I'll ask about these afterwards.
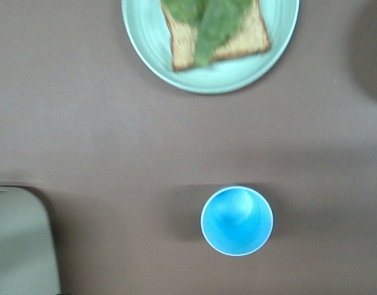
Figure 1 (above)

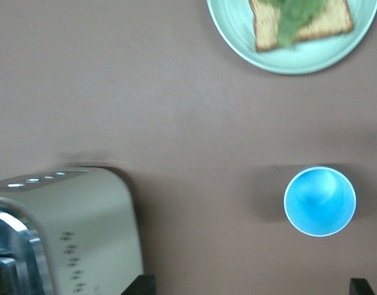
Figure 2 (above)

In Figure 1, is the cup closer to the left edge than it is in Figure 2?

Yes.

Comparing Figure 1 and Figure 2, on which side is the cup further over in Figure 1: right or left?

Left.

